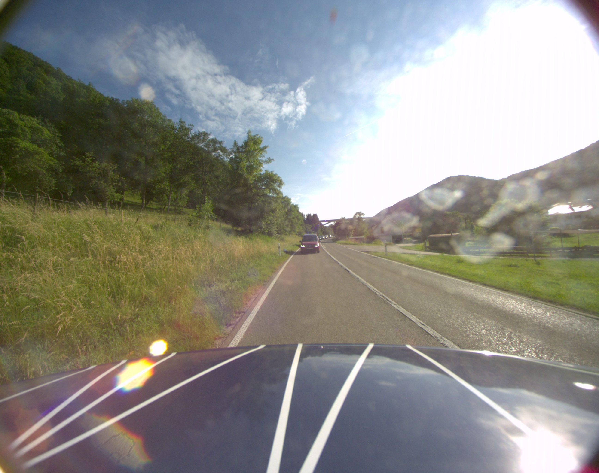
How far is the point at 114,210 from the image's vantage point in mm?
31999

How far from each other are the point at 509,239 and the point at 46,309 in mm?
54699

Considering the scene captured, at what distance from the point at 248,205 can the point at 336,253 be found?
1231 centimetres

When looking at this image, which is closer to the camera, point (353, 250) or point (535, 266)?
point (535, 266)

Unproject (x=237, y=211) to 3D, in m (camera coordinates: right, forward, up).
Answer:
(-7.85, 26.18, 3.40)

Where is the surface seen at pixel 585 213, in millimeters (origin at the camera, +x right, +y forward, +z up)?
(87390, 64524, 7860)

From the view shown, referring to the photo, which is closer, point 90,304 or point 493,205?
point 90,304

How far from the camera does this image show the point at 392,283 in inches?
278

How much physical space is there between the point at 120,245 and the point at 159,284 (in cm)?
384

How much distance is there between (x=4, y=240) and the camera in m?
4.84

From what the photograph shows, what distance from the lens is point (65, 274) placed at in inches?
182

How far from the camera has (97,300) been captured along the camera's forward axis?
4.31 meters

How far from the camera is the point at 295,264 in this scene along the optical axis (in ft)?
41.7

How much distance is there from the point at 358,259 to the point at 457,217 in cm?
7786

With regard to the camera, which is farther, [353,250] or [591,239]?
[591,239]

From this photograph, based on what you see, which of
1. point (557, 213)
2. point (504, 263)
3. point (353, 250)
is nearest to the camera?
point (504, 263)

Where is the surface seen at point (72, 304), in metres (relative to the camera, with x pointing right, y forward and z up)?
(-3.74, 3.45, -1.07)

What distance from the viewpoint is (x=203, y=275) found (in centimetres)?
736

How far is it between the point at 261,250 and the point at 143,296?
11099mm

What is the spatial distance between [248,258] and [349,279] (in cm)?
659

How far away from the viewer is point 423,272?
8.96 m

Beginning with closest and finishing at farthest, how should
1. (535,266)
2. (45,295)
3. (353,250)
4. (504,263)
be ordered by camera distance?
(45,295), (535,266), (504,263), (353,250)

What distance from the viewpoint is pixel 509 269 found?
11.3 m
